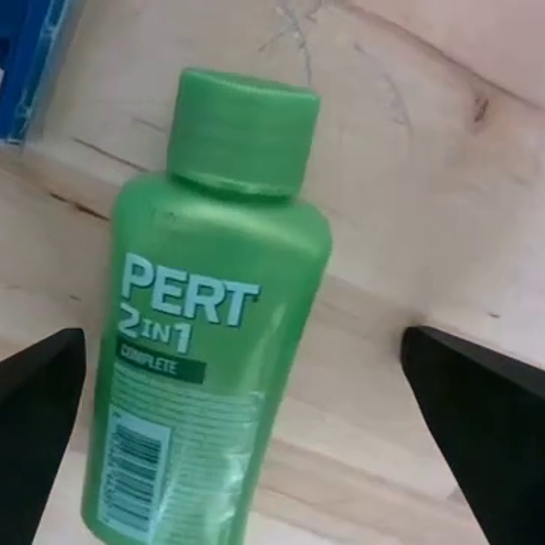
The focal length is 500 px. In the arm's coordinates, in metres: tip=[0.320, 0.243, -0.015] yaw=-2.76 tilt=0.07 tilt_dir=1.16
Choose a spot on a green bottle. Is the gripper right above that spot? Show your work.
Green bottle: at (191, 327)
Where the gripper would land: (260, 354)
Offset right in the image ≈ -0.013 m
Offset up in the image ≈ 0.022 m
Image right, in the arm's axes = (cos(yaw), sin(yaw)) = (cos(-2.76), sin(-2.76)) = (-0.928, -0.372)
Image up, in the arm's axes = (-sin(yaw), cos(yaw)) = (0.372, -0.928)
Move = offset right × image right + offset up × image up = -0.013 × (-0.928, -0.372) + 0.022 × (0.372, -0.928) = (0.020, -0.016) m
New position = tip + move = (0.320, 0.243) + (0.020, -0.016) = (0.340, 0.227) m
Distance to move = √(0.020² + (-0.016)²) = 0.026 m
Lined up (within 0.02 m)? 0.026 ≥ 0.02, so no
